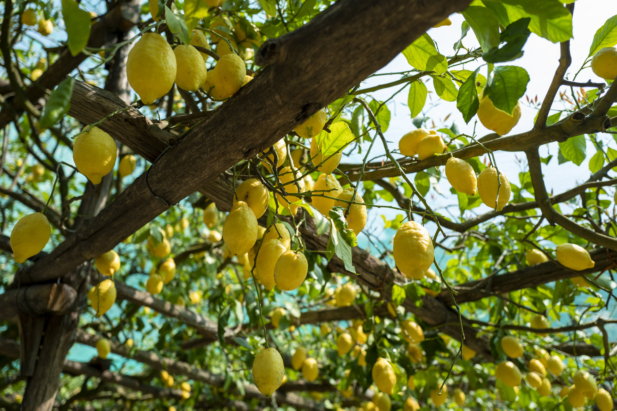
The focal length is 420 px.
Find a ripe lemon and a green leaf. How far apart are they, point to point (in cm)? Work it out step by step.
Ripe lemon: pixel (151, 67), depth ≈ 56.0 cm
Green leaf: pixel (468, 97), depth ≈ 69.7 cm
Difference in the image plane ≈ 47.7 cm
Depth difference = 69.7 - 56.0 = 13.7 cm
Total distance = √(difference in the image plane² + depth difference²) = √(47.7² + 13.7²) = 49.6 cm
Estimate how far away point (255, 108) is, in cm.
57.0
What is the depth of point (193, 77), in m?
0.669
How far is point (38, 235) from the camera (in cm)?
73.5
